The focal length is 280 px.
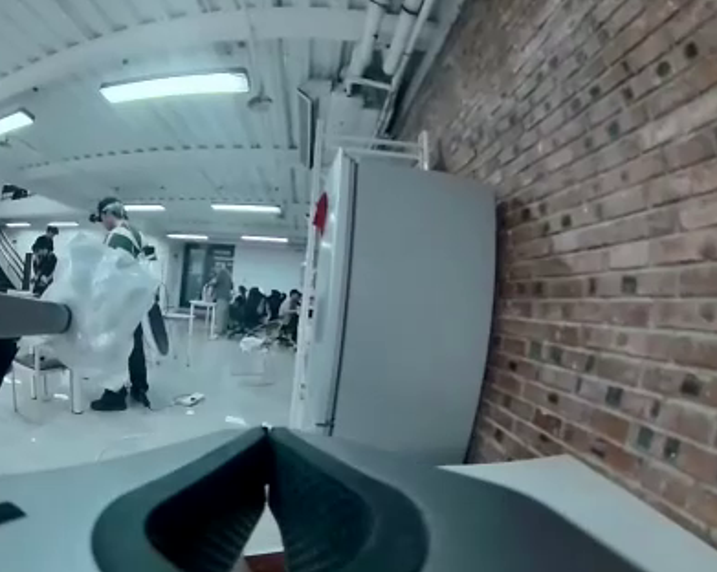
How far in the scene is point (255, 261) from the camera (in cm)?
398.6

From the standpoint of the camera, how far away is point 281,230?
411.6 centimetres

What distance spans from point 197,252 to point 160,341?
234.7 centimetres

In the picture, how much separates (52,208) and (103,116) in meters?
2.65

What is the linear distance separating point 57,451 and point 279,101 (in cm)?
341.6

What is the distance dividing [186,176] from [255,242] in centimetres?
154.5

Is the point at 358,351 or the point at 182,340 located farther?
the point at 182,340

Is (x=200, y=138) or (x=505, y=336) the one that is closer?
(x=505, y=336)

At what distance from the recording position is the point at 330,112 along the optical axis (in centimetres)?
215.4

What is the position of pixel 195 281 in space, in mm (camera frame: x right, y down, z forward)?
(-2450, -84, 3684)

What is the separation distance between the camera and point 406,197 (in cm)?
86.5

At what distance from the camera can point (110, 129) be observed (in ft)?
7.34

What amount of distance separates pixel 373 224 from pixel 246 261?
356.3cm

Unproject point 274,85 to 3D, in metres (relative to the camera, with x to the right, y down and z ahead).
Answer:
(-0.661, -1.869, 2.153)

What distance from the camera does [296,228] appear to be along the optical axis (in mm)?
4161

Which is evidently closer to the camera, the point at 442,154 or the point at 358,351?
the point at 358,351

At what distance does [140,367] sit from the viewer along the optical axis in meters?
1.76

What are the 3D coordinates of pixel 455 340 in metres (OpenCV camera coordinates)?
(0.312, 0.167, 0.894)

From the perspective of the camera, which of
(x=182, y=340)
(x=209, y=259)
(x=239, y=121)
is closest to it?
(x=239, y=121)

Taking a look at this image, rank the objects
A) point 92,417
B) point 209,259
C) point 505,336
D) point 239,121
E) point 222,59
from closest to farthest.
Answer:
point 505,336 < point 92,417 < point 222,59 < point 239,121 < point 209,259

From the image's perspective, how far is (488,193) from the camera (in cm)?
95.0

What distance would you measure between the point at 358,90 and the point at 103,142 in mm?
3430

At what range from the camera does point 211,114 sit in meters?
2.43
